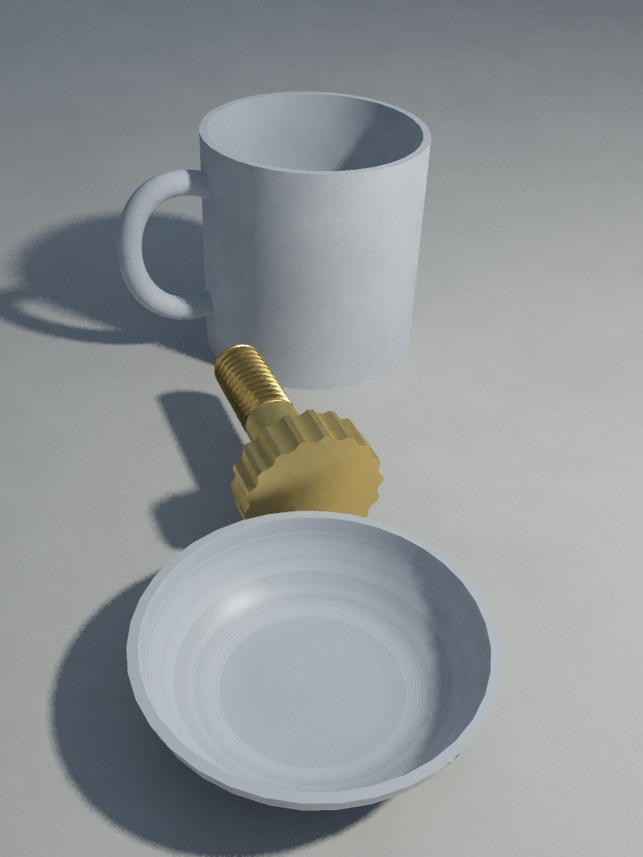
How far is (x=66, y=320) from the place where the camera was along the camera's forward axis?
44.3 cm

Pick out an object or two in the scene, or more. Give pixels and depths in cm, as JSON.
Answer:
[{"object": "mug", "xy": [299, 233], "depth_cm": 36.4}, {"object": "bowl", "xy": [314, 659], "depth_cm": 28.7}]

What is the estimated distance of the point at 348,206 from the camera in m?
0.359

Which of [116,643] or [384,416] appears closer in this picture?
[116,643]

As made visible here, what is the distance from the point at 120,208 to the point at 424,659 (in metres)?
0.348

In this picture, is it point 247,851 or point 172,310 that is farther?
point 172,310

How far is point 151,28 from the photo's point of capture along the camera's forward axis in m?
0.828

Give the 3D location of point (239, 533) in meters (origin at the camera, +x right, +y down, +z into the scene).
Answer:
(-0.025, 0.032, 0.299)

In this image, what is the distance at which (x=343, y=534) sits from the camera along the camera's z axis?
305 mm

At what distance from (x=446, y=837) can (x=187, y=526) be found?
0.137m

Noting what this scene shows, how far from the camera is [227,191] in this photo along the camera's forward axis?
368 mm

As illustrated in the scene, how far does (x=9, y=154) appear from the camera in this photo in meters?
0.596

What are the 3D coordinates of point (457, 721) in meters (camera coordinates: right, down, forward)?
(0.036, 0.078, 0.258)

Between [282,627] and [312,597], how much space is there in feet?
0.046

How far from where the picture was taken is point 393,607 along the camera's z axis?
0.978 feet

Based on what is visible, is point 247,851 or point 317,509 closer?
point 247,851

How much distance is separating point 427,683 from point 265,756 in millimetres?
51

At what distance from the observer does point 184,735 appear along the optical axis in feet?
0.831
